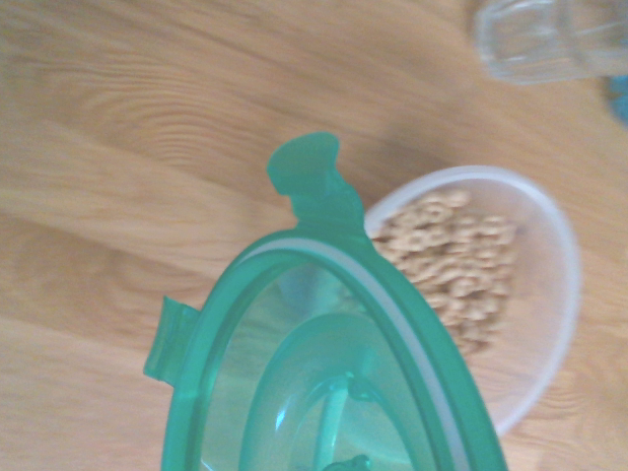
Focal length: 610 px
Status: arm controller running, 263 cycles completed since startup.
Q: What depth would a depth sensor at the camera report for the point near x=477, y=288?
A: 42.5 centimeters
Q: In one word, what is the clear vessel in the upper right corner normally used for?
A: Drinking
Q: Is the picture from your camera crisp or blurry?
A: Somewhat blurry
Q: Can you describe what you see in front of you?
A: I'm looking down at a wooden surface with a translucent plastic container holding small ring-shaped cereal. A green plastic lid with clip-like tabs is in the foreground, partly covering my view of the container. Part of a clear glass or cup is visible in the upper right corner.
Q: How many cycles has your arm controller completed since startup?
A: 263 cycles
